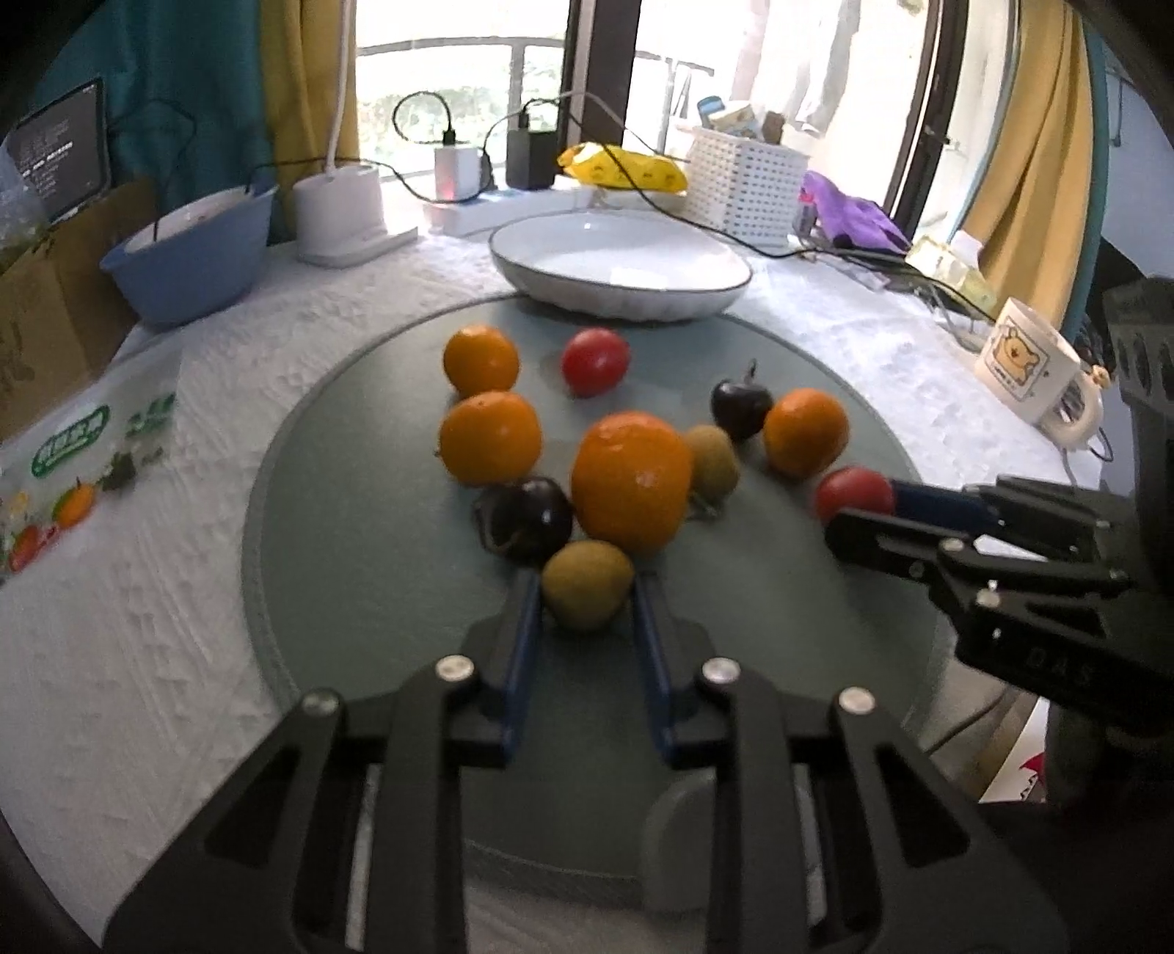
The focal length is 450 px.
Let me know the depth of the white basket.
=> approximately 34.7 centimeters
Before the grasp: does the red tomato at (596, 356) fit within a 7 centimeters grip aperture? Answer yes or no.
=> yes
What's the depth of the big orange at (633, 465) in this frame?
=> approximately 12.4 centimeters
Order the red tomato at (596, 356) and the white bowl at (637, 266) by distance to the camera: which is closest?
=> the red tomato
